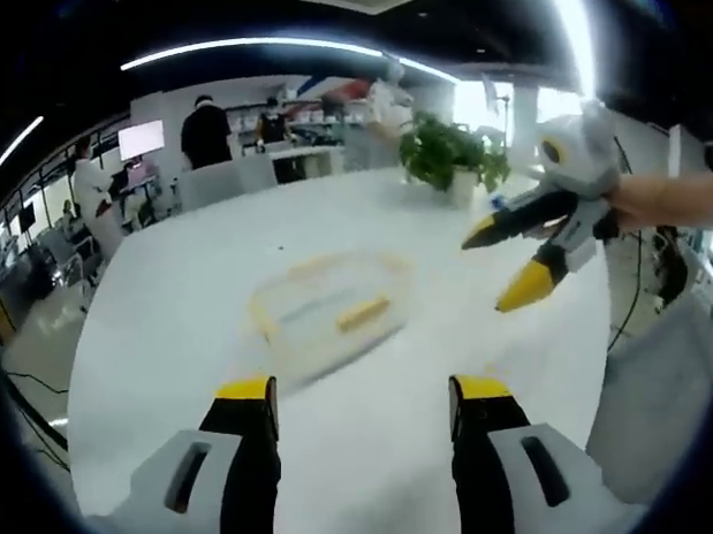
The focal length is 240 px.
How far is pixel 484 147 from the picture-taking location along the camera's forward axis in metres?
0.643

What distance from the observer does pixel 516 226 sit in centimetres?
20.5

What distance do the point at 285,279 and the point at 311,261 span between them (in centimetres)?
6.6

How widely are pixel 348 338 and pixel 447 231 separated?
1.266 feet

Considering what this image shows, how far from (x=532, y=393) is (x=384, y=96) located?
1658 mm

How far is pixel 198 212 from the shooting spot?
80.3 centimetres

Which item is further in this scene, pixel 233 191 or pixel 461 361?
pixel 233 191

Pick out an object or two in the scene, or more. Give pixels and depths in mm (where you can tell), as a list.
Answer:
- white table [218,287]: 378 mm
- clear container [331,310]

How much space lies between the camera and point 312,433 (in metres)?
0.182

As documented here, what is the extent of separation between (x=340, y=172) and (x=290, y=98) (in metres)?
2.477

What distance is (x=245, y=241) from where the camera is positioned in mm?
533

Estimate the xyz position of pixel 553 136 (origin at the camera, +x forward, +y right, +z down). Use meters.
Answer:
(0.124, 0.155, -0.103)

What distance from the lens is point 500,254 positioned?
0.447m

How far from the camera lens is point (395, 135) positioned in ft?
4.560

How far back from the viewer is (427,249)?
0.474m

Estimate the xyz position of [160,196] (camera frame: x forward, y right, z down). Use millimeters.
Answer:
(2797, -3087, -1096)

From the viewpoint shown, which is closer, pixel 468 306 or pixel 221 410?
pixel 221 410

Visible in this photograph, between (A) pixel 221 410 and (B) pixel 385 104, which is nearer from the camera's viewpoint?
(A) pixel 221 410
